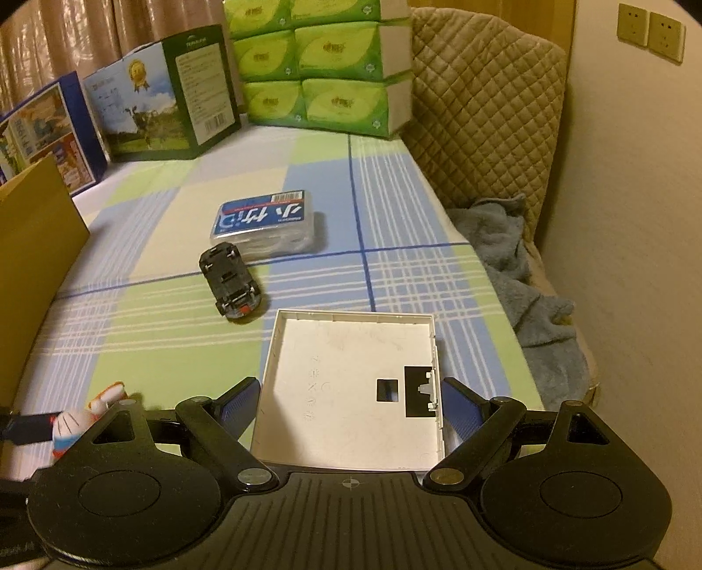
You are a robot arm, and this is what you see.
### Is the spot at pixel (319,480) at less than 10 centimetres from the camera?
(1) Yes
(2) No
1

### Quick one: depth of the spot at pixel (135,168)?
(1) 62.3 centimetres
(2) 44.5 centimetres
2

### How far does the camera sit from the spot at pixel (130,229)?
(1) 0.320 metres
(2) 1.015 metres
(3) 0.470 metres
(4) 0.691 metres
1

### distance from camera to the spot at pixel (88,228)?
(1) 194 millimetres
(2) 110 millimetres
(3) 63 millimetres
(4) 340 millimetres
4

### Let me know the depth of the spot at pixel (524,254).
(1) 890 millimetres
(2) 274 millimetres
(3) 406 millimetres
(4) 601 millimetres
4

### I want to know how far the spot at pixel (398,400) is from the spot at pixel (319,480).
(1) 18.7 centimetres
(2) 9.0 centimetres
2

